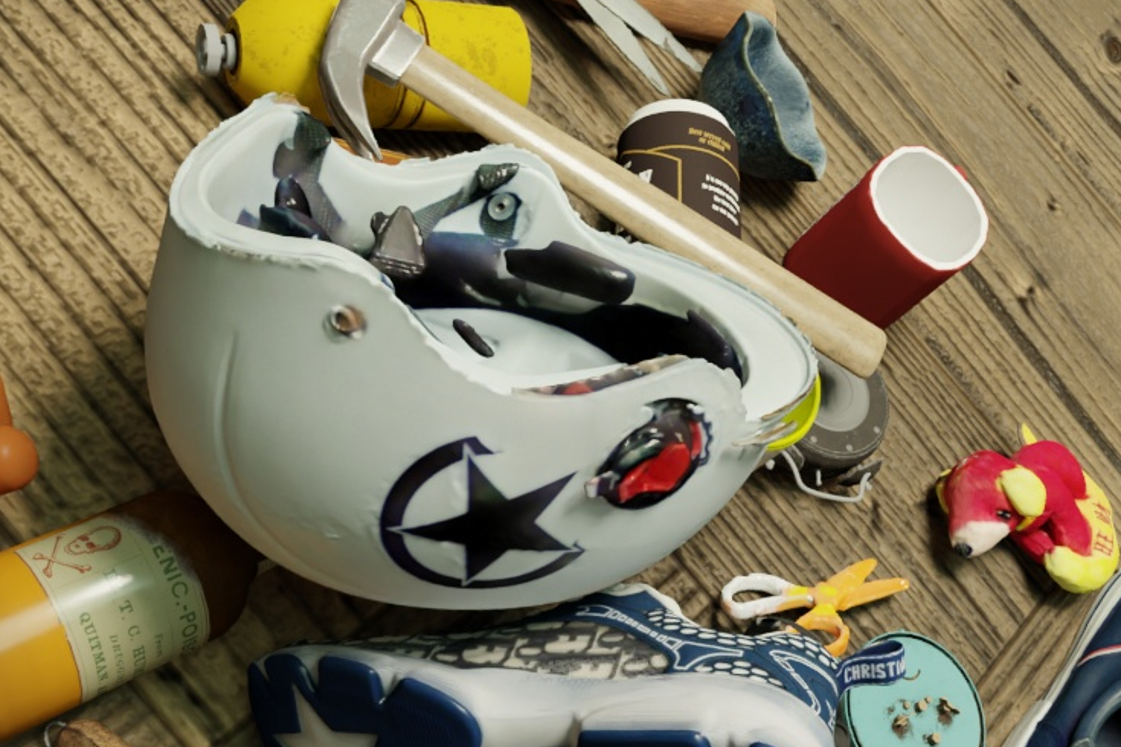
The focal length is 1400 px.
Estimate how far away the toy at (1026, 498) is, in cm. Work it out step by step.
Edges: (939, 506), (1112, 507)
Actual size parallel to the image plane ≈ 10.5 cm
Apparent size = √((1112 − 939)² + (507 − 506)²) = 173 px
Distance from the camera = focal length × actual size ÷ apparent size = 1400 × 10.5 ÷ 173 = 85.0 cm
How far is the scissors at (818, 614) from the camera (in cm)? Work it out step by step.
Edges: (722, 607), (908, 584)
Actual size parallel to the image plane ≈ 10.3 cm
Apparent size = √((908 − 722)² + (607 − 584)²) = 187 px
Distance from the camera = focal length × actual size ÷ apparent size = 1400 × 10.3 ÷ 187 = 77.1 cm
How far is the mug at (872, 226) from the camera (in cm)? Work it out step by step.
Edges: (829, 297), (960, 171)
Actual size parallel to the image plane ≈ 11.1 cm
Apparent size = √((960 − 829)² + (297 − 171)²) = 182 px
Distance from the camera = focal length × actual size ÷ apparent size = 1400 × 11.1 ÷ 182 = 85.4 cm
